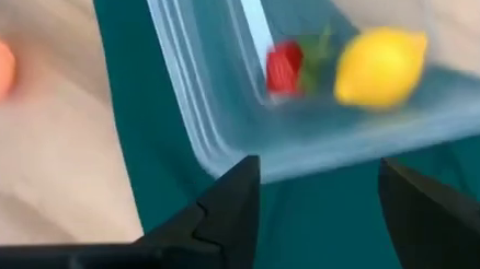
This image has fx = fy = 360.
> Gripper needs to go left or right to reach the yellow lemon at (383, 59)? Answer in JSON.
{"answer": "right"}
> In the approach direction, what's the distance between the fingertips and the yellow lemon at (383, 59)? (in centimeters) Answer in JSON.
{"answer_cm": 8.7}
